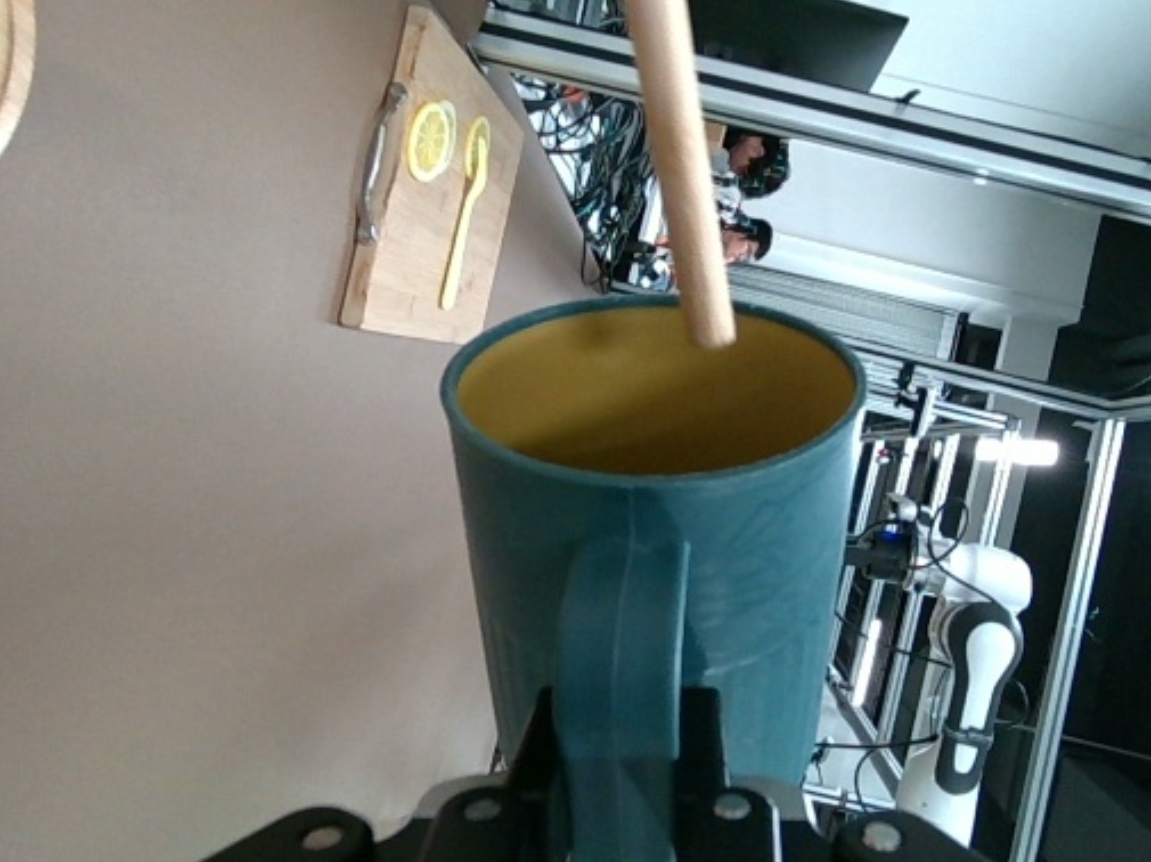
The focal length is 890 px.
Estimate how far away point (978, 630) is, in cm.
117.1
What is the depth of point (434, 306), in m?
0.785
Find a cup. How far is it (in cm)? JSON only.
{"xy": [657, 484], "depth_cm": 13.9}
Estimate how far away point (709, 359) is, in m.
0.205
